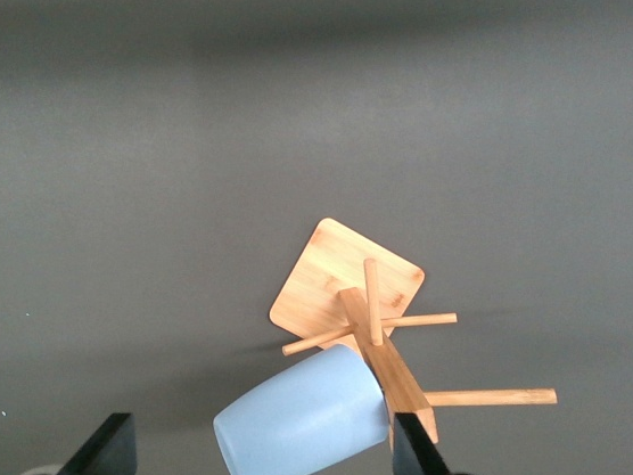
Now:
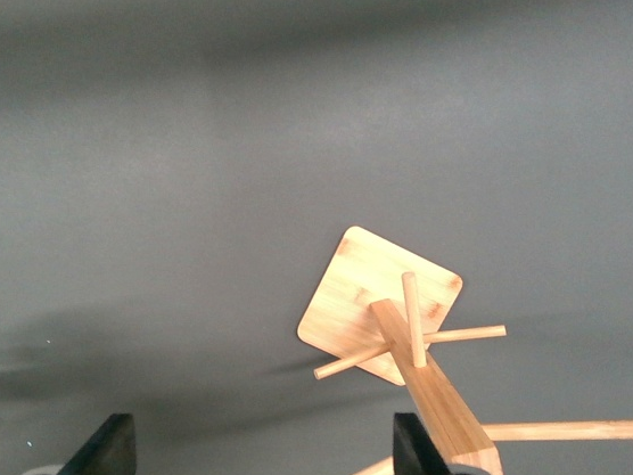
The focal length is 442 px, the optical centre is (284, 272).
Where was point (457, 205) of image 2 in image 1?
[422, 203]
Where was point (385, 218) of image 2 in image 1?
[356, 211]
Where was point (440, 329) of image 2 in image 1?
[400, 316]
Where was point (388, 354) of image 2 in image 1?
[351, 336]
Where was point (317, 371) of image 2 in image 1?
[284, 348]
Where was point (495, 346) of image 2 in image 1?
[447, 332]
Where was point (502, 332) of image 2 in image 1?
[453, 319]
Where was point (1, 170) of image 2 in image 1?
out of view
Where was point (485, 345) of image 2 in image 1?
[442, 334]
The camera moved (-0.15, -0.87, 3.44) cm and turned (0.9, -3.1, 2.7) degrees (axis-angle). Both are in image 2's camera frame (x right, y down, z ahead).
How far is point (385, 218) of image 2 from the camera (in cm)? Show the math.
In image 1: (356, 211)
Lens distortion: small
Without the rotation = (356, 211) rotated by (-0.9, 3.1, -2.7) degrees = (378, 214)
Parallax in x = 378 - 385 = -7 px, too small to triangulate
Depth ≈ 54.8 cm
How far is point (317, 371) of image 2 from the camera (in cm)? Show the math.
In image 1: (284, 348)
Lens distortion: small
Without the rotation = (284, 348) rotated by (-0.9, 3.1, -2.7) degrees = (312, 355)
Parallax in y = 355 - 371 = -16 px
Pixels from centre = 355 - 272 = 83 px
Depth = (focal length · move down - pixels from centre · move ahead) / parallax = (442 · (-0.87) - 83 · 3.44) / (-16) = (-384.54 - 285.52) / (-16) = -670.06 / (-16) = 41.9 cm
